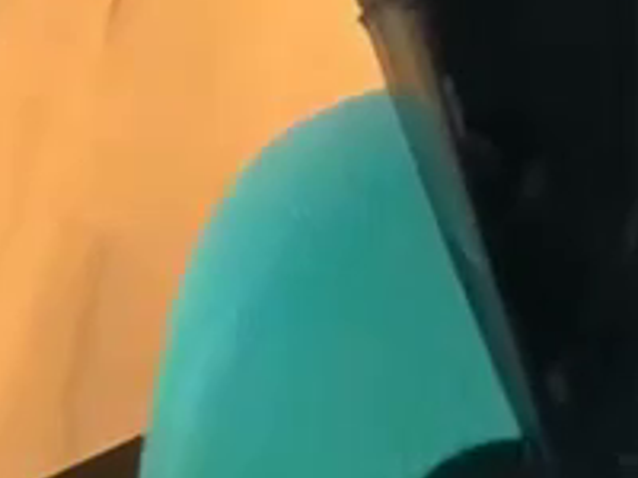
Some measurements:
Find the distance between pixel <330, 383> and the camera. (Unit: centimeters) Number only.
7.2
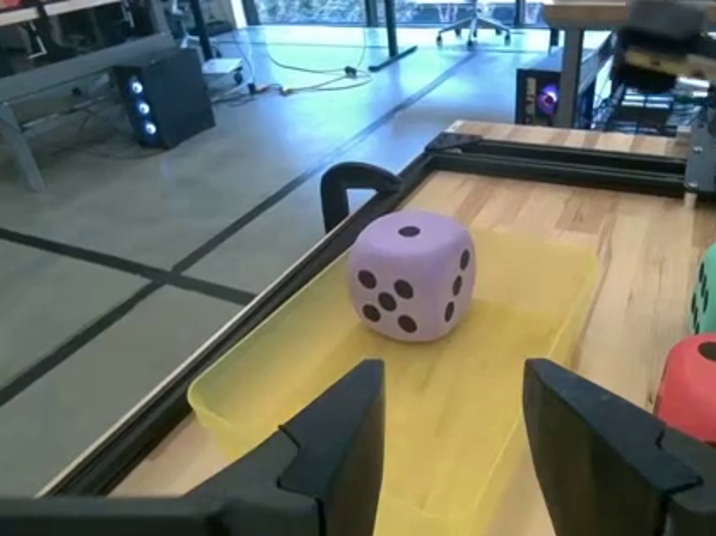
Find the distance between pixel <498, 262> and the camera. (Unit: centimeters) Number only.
47.3
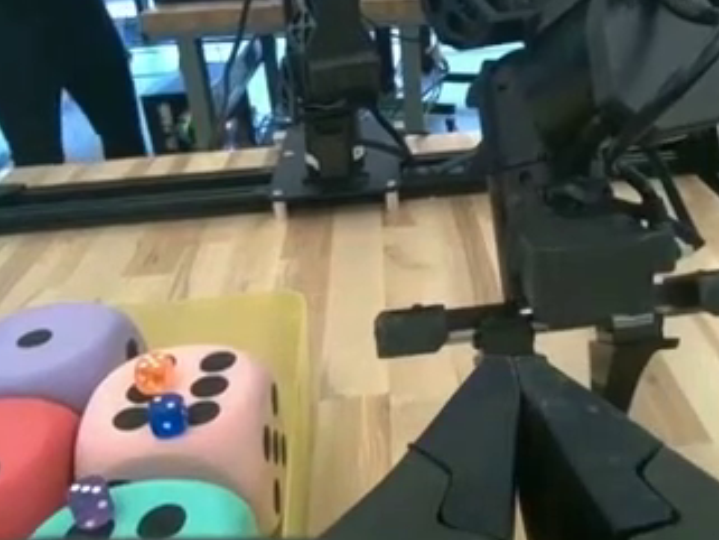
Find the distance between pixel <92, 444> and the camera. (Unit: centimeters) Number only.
32.7
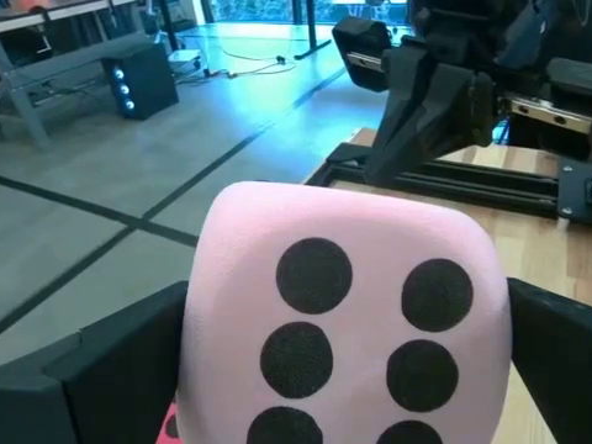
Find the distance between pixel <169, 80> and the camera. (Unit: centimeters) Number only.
352.3
